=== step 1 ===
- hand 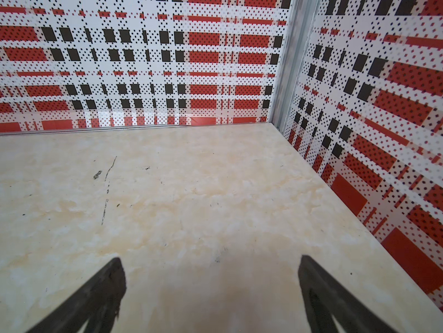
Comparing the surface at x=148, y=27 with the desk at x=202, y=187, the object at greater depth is the surface at x=148, y=27.
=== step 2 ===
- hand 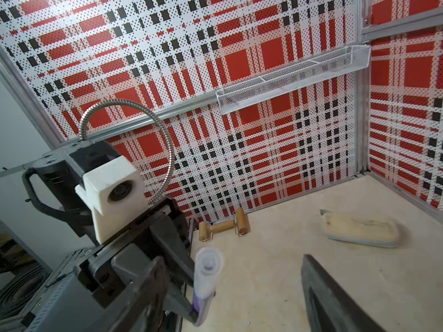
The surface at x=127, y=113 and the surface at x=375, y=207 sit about 0.838 m from each other.
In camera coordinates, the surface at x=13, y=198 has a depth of 0.762 m.
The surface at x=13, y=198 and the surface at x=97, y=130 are 0.464 m apart.
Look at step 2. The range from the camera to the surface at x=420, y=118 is 0.470 m.
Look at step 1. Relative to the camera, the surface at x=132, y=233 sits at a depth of 0.226 m.
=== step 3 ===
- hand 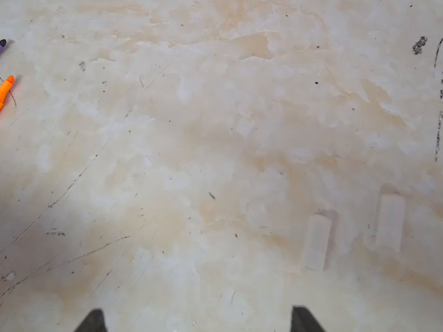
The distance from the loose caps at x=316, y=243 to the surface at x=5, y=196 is 0.261 m.
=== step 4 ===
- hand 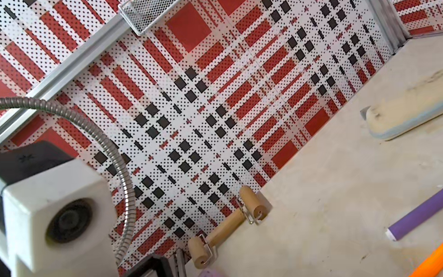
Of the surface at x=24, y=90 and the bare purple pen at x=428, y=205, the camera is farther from the surface at x=24, y=90.
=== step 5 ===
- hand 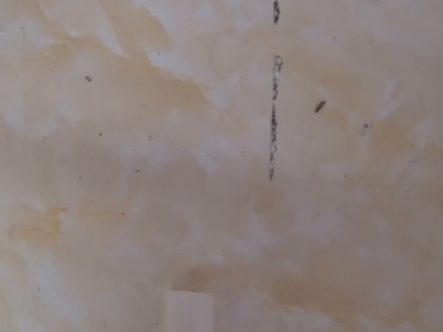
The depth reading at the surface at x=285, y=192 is 0.169 m.
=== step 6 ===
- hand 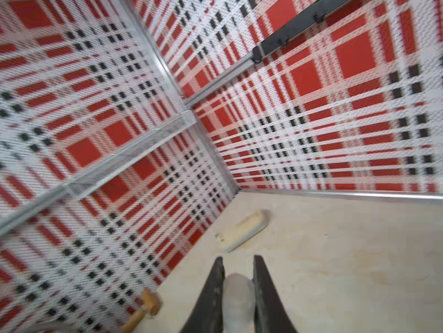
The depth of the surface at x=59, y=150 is 0.611 m.
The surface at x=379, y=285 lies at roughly 0.321 m from the camera.
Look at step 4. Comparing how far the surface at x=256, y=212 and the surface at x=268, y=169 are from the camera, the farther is the surface at x=268, y=169.
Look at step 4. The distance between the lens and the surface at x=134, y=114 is 0.653 m.
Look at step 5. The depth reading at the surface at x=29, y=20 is 0.156 m.
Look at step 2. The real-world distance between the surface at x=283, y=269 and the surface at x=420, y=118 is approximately 0.537 m.
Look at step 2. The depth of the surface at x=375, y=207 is 0.548 m.
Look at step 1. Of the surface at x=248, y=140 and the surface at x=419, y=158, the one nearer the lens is the surface at x=419, y=158.
